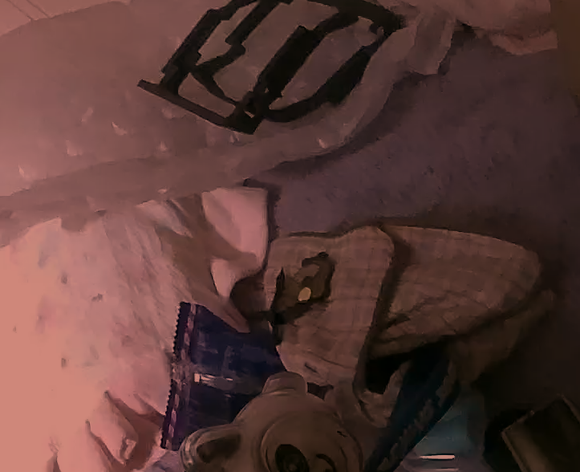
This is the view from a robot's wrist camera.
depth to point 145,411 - 25.8cm.
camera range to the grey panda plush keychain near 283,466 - 9.6cm.
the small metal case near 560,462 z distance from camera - 13.6cm.
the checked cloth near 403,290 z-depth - 17.7cm.
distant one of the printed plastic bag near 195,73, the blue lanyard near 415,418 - The printed plastic bag.
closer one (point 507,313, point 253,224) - Point 507,313.
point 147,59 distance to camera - 35.8cm.
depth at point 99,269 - 29.8cm.
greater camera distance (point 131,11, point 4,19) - Point 4,19.
